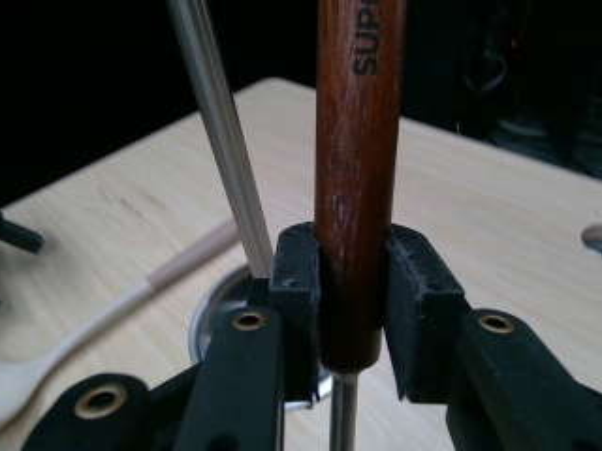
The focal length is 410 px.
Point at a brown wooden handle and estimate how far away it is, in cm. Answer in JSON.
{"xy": [362, 23], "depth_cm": 7.4}
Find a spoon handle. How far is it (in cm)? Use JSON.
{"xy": [219, 239], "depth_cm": 40.9}
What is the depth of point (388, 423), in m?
0.267
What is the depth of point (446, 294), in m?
0.071
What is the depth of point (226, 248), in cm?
40.4
